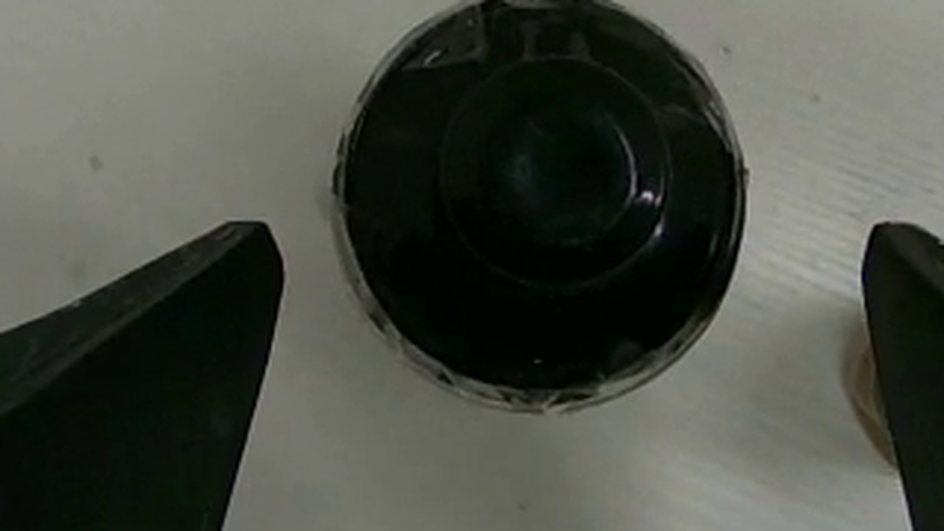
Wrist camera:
* **camera-to-upright shaker at (541, 190) distance:** 14 cm
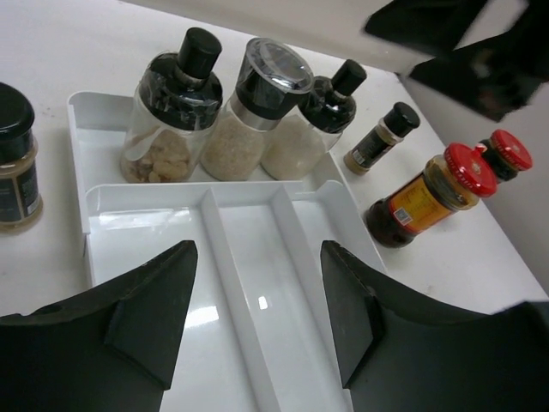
* **camera-to-black-capped shaker at (319, 116) distance:** 31 cm
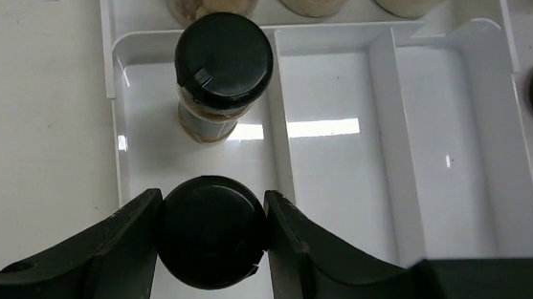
* **camera-to-white tray at (337, 162) distance:** 26 cm
